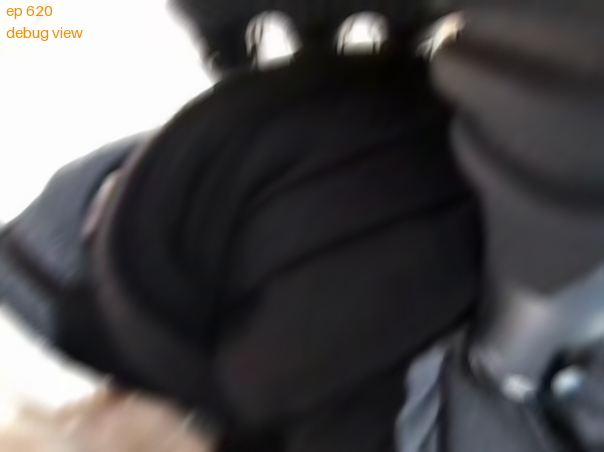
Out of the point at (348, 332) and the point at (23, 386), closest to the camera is the point at (348, 332).
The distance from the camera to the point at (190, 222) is 9.5 centimeters.
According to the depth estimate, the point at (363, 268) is 8.7 centimeters from the camera.
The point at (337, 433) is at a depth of 8.9 centimeters.
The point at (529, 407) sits 9.0 centimeters from the camera.
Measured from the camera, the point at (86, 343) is 10.0 centimeters away.
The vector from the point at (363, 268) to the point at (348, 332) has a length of 1.3 centimeters.
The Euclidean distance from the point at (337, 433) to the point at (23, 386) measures 11.5 centimeters.
